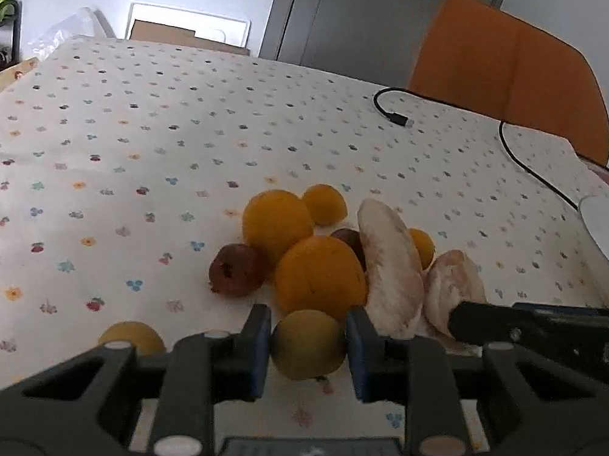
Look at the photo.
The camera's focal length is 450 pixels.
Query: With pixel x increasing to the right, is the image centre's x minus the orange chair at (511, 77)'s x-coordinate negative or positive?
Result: negative
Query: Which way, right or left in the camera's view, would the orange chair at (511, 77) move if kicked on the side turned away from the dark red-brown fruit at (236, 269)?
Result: left
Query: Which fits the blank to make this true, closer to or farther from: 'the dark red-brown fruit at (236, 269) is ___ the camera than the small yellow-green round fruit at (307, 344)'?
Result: farther from
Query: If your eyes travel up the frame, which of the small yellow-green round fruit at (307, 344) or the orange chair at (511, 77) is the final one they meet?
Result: the orange chair
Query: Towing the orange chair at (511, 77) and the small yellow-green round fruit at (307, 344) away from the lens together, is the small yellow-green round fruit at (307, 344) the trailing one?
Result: yes
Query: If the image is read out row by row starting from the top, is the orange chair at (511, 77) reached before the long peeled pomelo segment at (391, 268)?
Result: yes
